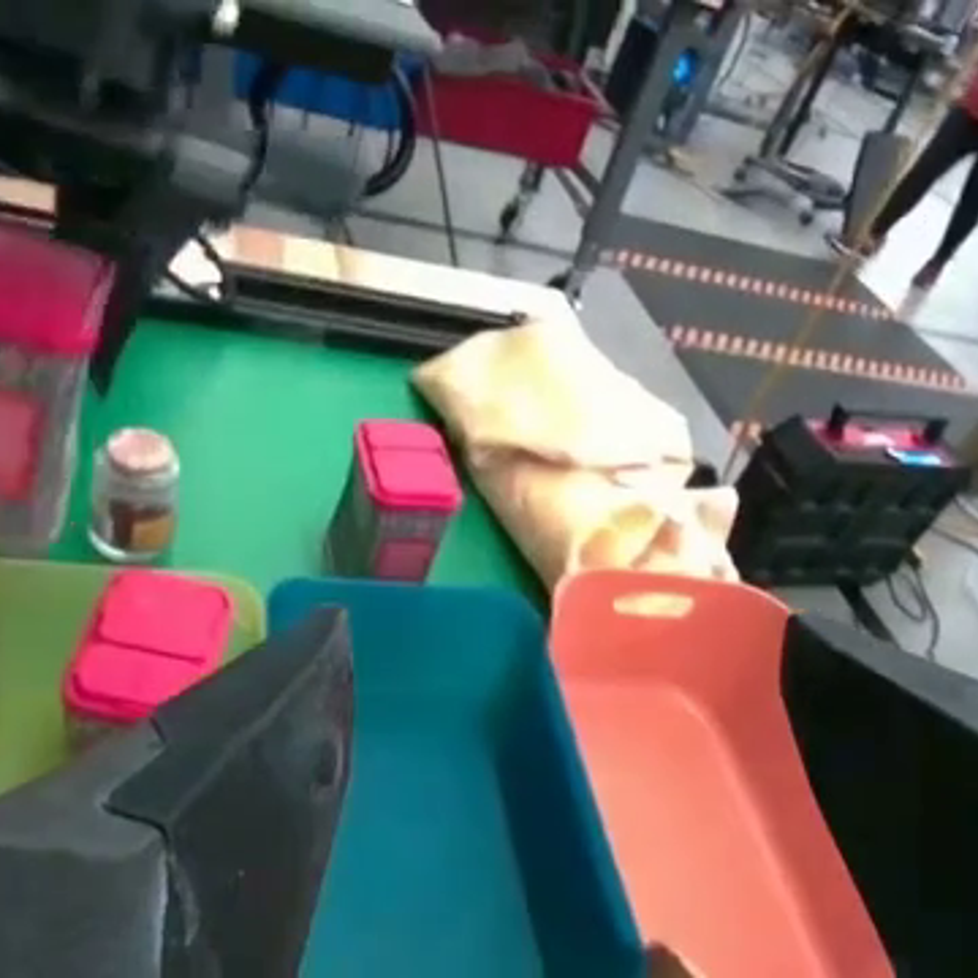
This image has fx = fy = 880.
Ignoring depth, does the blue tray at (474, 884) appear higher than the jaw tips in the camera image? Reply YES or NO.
NO
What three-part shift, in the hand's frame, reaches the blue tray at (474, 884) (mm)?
19 mm left, 231 mm down, 196 mm forward
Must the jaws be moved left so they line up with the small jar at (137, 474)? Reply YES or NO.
YES
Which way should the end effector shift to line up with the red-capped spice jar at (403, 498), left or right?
left
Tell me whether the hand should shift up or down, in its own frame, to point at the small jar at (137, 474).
down
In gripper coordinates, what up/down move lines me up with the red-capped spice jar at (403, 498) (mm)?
96 mm down
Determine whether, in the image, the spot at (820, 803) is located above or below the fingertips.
below
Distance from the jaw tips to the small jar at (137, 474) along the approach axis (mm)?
298 mm
